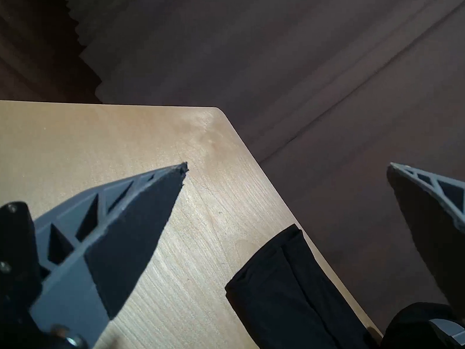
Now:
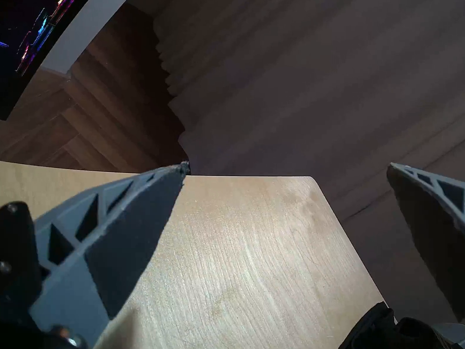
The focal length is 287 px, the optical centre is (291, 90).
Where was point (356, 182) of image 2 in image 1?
[280, 117]
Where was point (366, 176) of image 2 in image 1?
[289, 109]
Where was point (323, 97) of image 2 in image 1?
[243, 34]
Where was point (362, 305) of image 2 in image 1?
[270, 229]
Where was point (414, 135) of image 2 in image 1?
[334, 66]
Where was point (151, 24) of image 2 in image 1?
out of view
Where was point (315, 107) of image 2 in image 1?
[235, 45]
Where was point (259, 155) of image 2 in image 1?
[181, 100]
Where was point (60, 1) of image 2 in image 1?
out of view
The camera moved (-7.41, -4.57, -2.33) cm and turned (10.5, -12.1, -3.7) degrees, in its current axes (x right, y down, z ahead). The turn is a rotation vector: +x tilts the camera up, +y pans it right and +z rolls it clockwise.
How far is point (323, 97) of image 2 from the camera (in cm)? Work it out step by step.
Match in image 1: (243, 34)
Lens distortion: small
Without the rotation = (243, 34) rotated by (-10.5, 12.1, 3.7) degrees = (306, 87)
Disparity in x = 306 - 323 = -17 px
Pixels from centre = 306 - 291 = 15 px
Depth = (focal length * move right - pixels from centre * move ahead) / disparity = (287 * (-7.41) - 15 * (-2.33)) / (-17) = (-2126.67 - (-34.95)) / (-17) = -2091.72 / (-17) = 123.0 cm
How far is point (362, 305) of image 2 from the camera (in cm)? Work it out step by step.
Match in image 1: (270, 229)
Lens distortion: too large to triangulate
Estimated depth ≈ 41.3 cm
